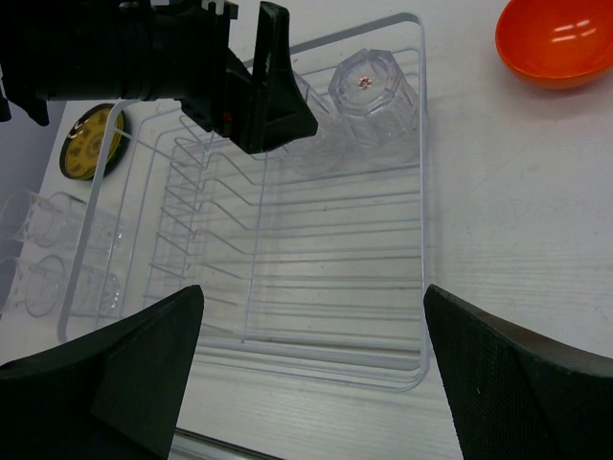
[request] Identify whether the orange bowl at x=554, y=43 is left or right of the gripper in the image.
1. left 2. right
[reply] 2.
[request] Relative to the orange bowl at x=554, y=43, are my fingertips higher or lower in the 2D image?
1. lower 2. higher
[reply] 1.
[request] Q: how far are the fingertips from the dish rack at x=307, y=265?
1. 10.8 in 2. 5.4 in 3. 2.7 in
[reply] 1.
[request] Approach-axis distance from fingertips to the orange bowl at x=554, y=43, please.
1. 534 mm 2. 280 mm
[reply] 2.
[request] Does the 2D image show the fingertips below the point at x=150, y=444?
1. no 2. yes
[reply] 1.
